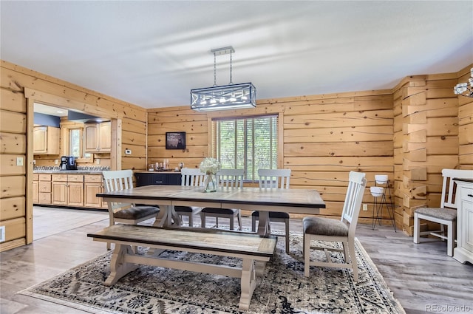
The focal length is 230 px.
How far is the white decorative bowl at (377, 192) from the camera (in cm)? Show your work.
Endpoints: (369, 191), (384, 191)
Real size ~ 22.3 cm
Size in pixels = 384 - 369 = 15 px
Depth = focal length * real size / size in pixels = 230 * 22.3 / 15 = 341.9 cm
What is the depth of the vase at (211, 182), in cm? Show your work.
Endpoints: (210, 173), (210, 192)
Real size ~ 22.8 cm
Size in pixels = 192 - 173 = 19 px
Depth = focal length * real size / size in pixels = 230 * 22.8 / 19 = 276.0 cm
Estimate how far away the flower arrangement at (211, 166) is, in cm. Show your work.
Endpoints: (199, 166), (220, 166)
Real size ~ 25.2 cm
Size in pixels = 220 - 199 = 21 px
Depth = focal length * real size / size in pixels = 230 * 25.2 / 21 = 276.0 cm
